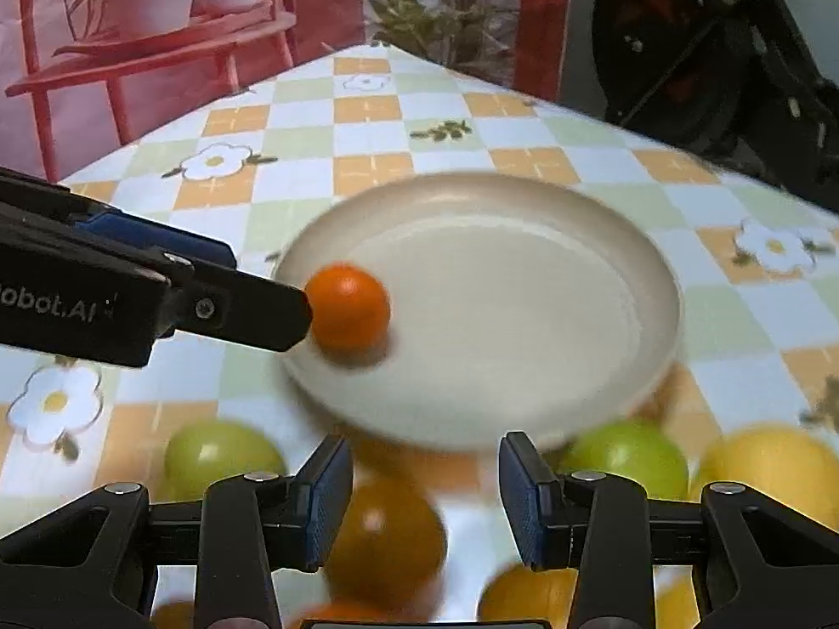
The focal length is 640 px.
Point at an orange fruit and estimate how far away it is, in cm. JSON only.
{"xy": [348, 301], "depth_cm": 27.9}
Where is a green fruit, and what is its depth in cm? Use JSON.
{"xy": [632, 447], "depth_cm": 20.6}
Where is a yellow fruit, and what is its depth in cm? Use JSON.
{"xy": [783, 462], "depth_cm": 18.4}
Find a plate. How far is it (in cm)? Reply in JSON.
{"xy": [537, 308], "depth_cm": 31.4}
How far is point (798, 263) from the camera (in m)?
0.349
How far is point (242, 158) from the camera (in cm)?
45.1
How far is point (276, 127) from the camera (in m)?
0.486
